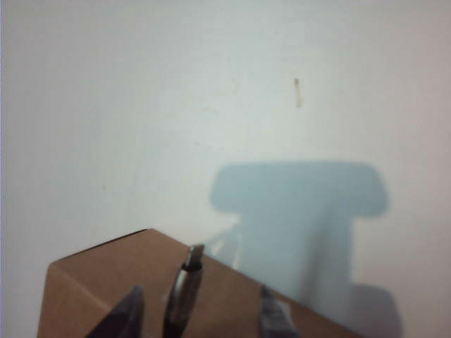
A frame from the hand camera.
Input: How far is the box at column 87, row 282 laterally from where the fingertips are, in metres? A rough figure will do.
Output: left 0.05 metres
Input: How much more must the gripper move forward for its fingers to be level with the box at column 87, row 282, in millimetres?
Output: 28 millimetres
